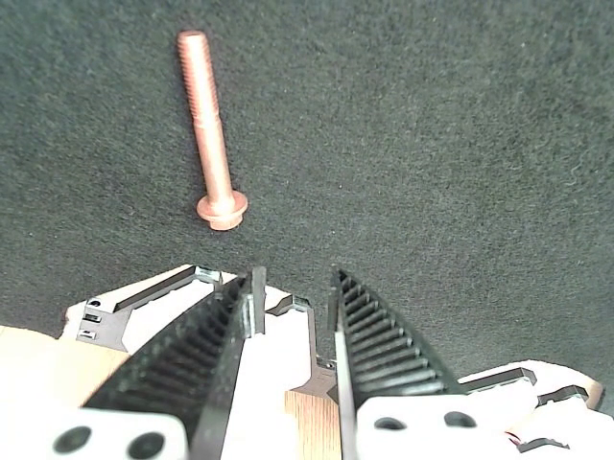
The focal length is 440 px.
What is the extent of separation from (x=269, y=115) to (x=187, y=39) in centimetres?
3.7

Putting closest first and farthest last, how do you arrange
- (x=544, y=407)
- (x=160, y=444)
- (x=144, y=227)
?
(x=160, y=444) → (x=144, y=227) → (x=544, y=407)

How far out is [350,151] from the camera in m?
0.17

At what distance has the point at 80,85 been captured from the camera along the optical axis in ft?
0.52

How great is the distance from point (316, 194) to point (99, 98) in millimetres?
89

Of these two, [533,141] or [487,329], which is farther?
[487,329]

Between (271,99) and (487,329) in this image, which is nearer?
(271,99)

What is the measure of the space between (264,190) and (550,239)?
12.4 centimetres

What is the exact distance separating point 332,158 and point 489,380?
7.38 inches

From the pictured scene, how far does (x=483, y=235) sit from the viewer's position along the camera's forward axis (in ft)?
0.62

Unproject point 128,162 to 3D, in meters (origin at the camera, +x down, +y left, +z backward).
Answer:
(-0.024, 0.069, -0.177)

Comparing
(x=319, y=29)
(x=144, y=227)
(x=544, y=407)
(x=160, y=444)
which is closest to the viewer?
(x=160, y=444)

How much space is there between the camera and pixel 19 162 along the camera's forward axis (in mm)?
180

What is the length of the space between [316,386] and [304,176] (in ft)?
0.56

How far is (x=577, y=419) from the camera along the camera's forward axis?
27.4cm

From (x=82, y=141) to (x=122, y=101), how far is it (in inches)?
1.08

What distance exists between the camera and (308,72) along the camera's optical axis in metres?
0.15

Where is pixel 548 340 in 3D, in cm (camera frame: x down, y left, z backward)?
(6.3, -13.2, -23.2)

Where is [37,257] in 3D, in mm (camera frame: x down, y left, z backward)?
(17, 130, -217)

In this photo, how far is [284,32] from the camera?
13.9 centimetres

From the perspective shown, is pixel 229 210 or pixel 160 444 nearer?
pixel 160 444

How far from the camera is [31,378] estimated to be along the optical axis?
27.6 centimetres

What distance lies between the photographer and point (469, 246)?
0.633 ft
